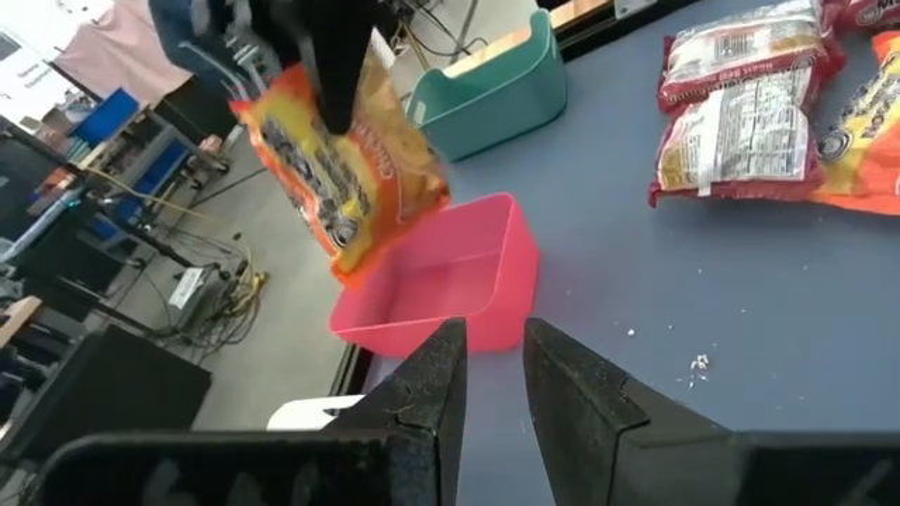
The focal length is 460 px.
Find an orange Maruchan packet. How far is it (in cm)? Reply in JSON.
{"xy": [360, 180], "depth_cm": 29.5}
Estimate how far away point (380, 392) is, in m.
0.068
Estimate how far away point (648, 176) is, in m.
0.404
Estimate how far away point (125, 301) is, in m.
3.652
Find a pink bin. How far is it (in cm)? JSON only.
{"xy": [457, 271], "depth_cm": 47.1}
